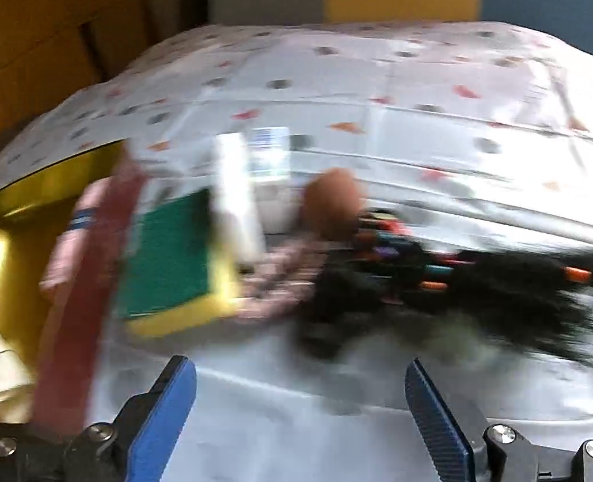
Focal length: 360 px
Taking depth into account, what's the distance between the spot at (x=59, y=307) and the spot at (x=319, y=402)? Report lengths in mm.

165 millimetres

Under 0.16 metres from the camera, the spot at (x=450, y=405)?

yes

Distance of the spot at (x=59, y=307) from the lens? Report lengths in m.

0.177 metres

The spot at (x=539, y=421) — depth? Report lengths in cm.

15.2 centimetres

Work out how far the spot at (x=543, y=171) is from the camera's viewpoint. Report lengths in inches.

11.4 inches

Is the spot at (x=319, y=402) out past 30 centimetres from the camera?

no

